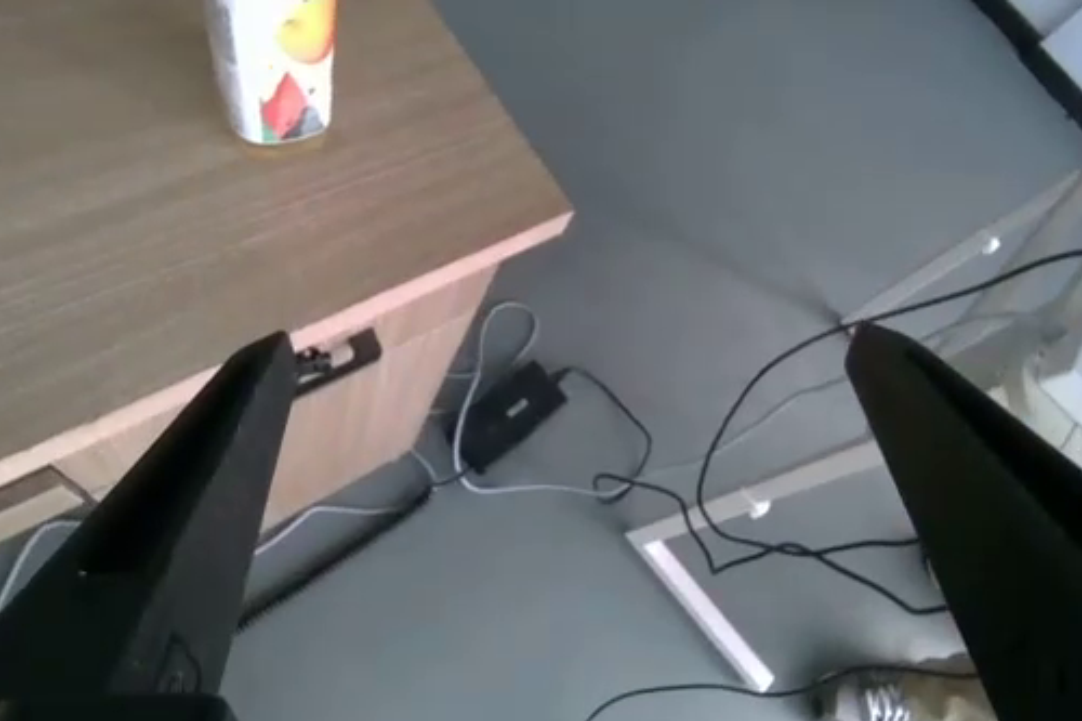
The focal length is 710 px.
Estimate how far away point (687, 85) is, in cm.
179.2
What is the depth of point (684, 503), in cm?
127.5
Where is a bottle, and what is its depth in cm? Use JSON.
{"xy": [273, 66], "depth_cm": 37.4}
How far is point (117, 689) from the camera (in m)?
0.06
